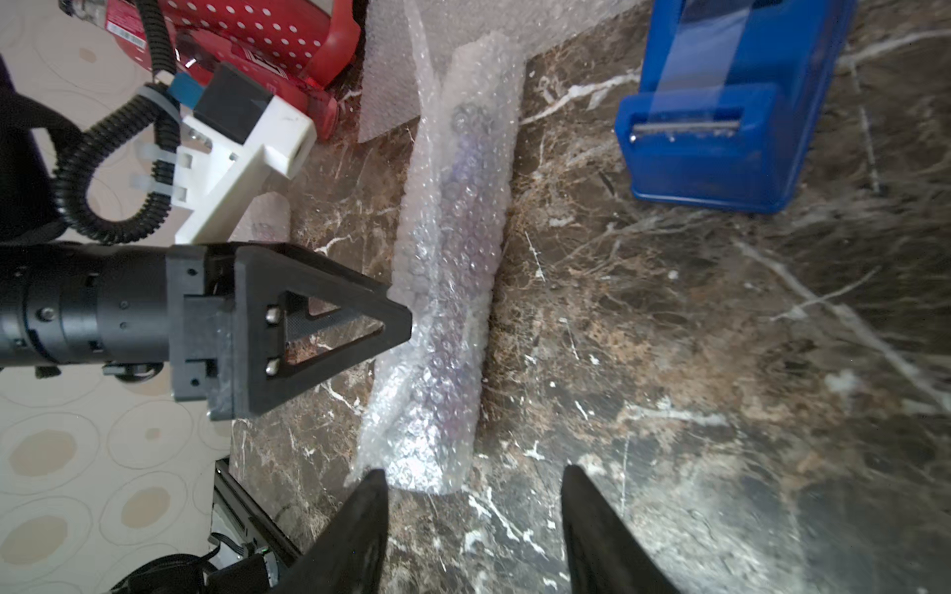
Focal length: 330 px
(1) Give the vertical distance between the gripper's pointing direction and the small white label near (114, 27) in the hand-mounted camera view. Reply in plain English.
Solution: Approximately 0.149 meters up.
(2) How do I reposition the tool tip sideways and up or down so it's aimed at the blue tape dispenser near (714, 126)? Reply in plain English.
Solution: 0.075 meters right and 0.085 meters up, roughly.
(3) Do I correct left or right to get aligned with the small white label near (114, 27)? Reply in plain English.
Solution: Hmm, left.
(4) Is the bubble wrap sheet near (417, 429) less than 0.25 meters from the gripper's fingertips?
Solution: yes
(5) What advance is still needed to bring the fingertips level with the small white label near (114, 27)? Reply in plain English.
Solution: Something like 0.272 meters.
(6) How far does the arm still need to advance before the fingertips are even with the blue tape dispenser near (714, 126)? Reply in plain English.
Solution: Roughly 0.053 meters ahead of the tips.
